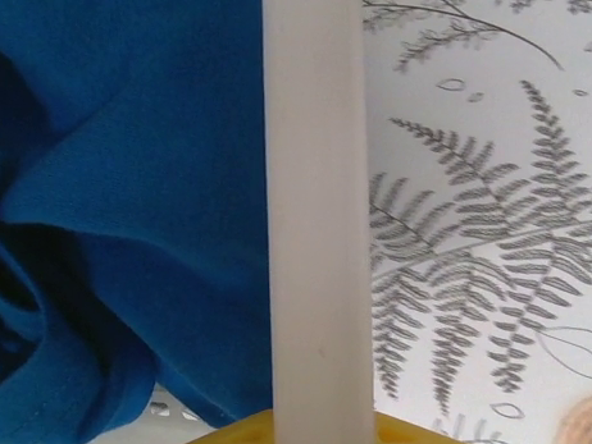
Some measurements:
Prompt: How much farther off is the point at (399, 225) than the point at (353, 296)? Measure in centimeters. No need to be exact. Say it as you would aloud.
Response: eleven centimetres

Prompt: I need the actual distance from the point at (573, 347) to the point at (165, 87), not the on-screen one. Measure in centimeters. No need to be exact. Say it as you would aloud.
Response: fourteen centimetres

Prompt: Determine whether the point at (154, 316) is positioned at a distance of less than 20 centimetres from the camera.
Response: yes

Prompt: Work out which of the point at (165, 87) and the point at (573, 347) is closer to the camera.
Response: the point at (165, 87)

